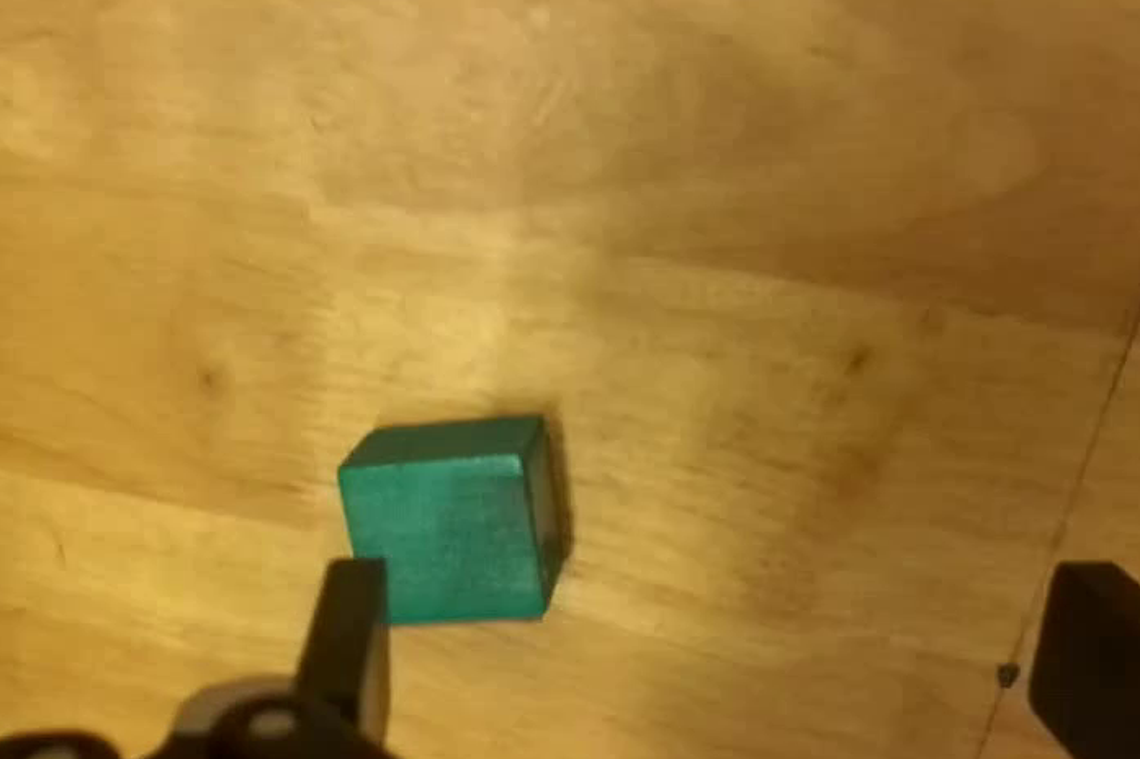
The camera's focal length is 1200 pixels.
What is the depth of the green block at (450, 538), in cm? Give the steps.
Physical size ≈ 4.3 cm
Endpoints: (442, 424), (457, 621)
Size in the image = √((457 - 442)² + (621 - 424)²) = 198 px
Distance = focal length × physical size / size in the image = 1200 × 4.3 / 198 = 26.1 cm
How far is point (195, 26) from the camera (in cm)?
25.4
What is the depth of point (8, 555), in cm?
31.2
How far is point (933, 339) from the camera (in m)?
0.250
